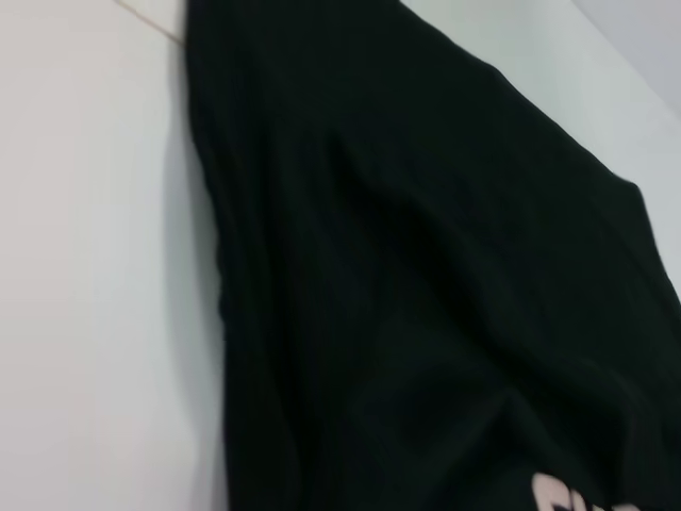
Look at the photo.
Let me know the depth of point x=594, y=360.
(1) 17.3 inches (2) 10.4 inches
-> (1)
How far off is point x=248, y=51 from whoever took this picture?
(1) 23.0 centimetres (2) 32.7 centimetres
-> (2)
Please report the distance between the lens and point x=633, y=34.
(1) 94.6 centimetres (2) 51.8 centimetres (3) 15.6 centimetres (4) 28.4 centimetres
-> (1)
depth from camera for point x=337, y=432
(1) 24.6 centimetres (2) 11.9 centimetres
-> (1)
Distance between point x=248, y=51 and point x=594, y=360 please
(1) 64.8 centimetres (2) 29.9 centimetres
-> (2)
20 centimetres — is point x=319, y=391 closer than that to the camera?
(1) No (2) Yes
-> (1)
